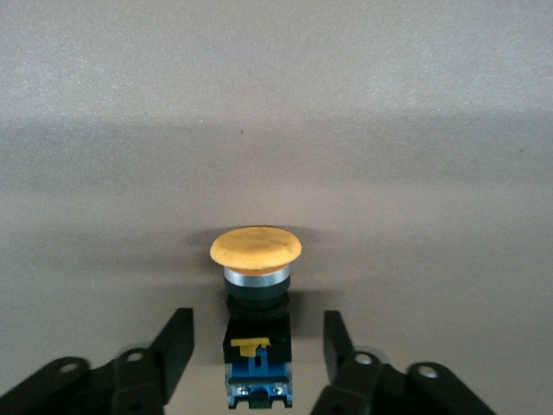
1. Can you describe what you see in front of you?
I see a plain grey surface with a part that has a rounded yellow-orange cap, a silvery ring and a black and blue body. The part sits between the two black fingers of my gripper, and nothing else is lying on the surface.
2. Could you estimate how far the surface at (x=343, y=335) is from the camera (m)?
roughly 0.134 m
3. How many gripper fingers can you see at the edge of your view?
Two gripper fingers.
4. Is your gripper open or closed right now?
My gripper is open, with its two fingers apart.
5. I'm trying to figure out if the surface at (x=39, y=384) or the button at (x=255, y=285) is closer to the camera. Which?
the surface at (x=39, y=384)
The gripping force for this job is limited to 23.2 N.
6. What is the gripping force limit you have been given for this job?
The gripping force limit is 23.2 N.
